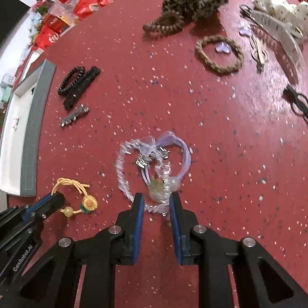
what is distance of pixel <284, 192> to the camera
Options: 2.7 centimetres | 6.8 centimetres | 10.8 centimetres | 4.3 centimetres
10.8 centimetres
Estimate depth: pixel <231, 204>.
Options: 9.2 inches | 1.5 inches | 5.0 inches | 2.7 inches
5.0 inches
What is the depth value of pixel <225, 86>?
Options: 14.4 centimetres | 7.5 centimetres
14.4 centimetres
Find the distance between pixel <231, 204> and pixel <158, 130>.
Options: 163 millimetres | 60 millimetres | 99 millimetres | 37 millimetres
99 millimetres
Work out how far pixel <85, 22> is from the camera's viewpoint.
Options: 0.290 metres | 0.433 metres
0.290 metres
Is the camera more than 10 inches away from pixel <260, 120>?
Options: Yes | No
No
